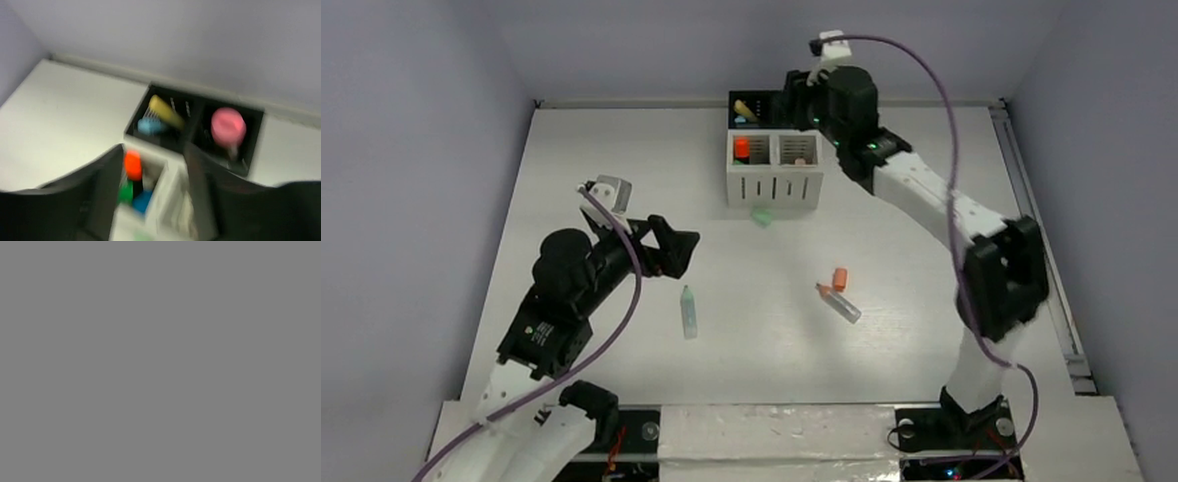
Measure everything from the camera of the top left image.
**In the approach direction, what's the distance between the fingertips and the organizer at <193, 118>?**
about 0.113m

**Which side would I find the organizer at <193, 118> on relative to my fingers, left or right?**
right

